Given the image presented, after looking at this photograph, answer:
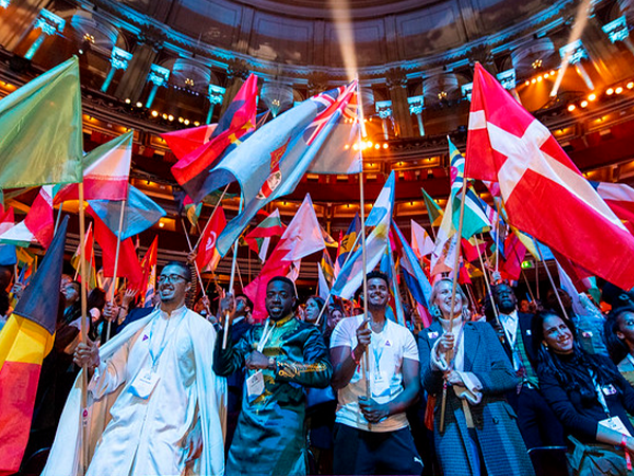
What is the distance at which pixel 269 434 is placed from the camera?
9.87 ft

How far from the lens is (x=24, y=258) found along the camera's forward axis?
296 inches

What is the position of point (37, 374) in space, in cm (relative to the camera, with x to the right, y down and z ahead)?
(-187, 92, 269)

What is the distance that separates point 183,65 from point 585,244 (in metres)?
23.0

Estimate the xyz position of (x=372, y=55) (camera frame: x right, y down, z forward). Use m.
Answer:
(3.43, -11.18, 24.22)

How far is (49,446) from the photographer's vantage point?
372 cm

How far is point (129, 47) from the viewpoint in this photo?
20.9 m

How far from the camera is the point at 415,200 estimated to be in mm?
19857

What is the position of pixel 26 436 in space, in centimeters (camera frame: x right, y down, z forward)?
(-180, 123, 250)

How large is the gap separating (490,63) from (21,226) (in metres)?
22.5

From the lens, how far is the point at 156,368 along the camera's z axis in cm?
309

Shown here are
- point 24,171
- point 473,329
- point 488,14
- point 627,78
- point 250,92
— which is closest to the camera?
point 24,171

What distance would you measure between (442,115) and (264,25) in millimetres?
12008

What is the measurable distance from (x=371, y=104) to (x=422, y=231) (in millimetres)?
15625

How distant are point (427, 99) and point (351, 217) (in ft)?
27.9

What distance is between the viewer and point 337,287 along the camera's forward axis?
457cm

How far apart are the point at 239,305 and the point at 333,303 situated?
86.4 inches

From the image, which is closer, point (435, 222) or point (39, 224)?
point (39, 224)

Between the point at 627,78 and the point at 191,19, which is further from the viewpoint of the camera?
the point at 191,19

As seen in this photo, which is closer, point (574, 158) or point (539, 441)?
point (539, 441)

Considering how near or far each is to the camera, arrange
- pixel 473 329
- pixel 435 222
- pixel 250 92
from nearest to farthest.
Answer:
pixel 473 329 → pixel 250 92 → pixel 435 222

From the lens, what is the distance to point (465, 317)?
463 cm

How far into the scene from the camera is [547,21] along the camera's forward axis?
20095mm
